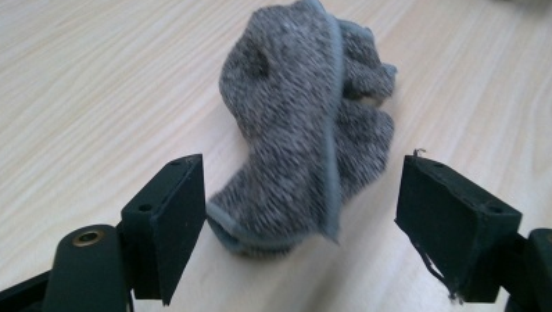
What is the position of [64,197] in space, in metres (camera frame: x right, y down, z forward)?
(-0.123, 0.024, 0.174)

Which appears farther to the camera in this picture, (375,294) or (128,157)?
(128,157)

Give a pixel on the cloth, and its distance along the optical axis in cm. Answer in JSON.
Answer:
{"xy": [308, 125], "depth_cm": 11.4}

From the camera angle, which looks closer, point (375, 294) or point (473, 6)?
point (375, 294)

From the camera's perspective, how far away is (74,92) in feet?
0.72

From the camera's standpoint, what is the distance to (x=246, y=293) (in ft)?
0.47

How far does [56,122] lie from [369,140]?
0.674 feet

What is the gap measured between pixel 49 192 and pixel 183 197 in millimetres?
144

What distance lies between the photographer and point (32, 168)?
185 mm

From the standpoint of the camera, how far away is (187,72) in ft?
0.74

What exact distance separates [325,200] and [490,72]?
0.623 feet

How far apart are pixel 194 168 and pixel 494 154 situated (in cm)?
18.1

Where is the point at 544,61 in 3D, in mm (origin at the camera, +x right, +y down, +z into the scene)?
(199, -70, 223)

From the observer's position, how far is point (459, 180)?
0.267ft

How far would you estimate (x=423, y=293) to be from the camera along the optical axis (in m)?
0.14

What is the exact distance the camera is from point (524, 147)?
7.22 inches

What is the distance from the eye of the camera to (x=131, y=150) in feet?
0.62

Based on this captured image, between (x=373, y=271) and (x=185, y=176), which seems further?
(x=373, y=271)
